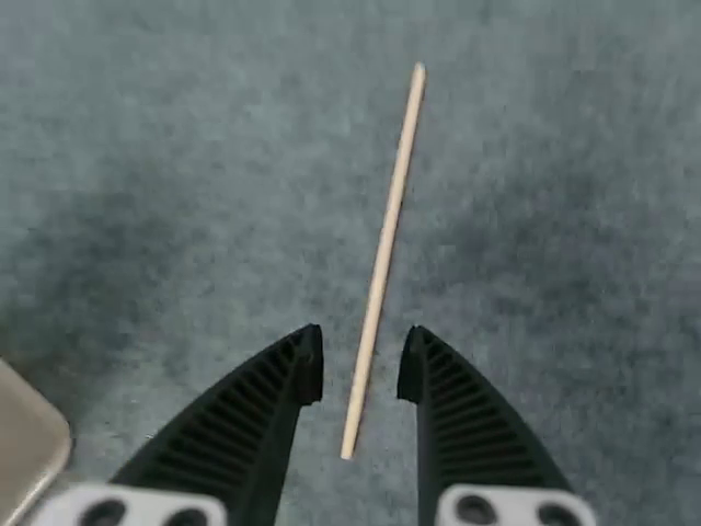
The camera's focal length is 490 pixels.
Give the 3D distance separating the spot at (216,449) and the spot at (168,73). (in meters) Return JSON.
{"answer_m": 0.260}
In this picture, how far from the camera is the spot at (216,449)? (in meters) Return JSON.
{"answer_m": 0.090}
Between the spot at (13,75) and the spot at (232,294), what's the distance? (in meters) Return JSON.
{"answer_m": 0.207}
How far is the spot at (13,75) from me, looking through this camera? (in meters) Return JSON.
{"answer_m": 0.301}
Depth reading at the spot at (232,294)? (in meters) Return JSON.
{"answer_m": 0.243}
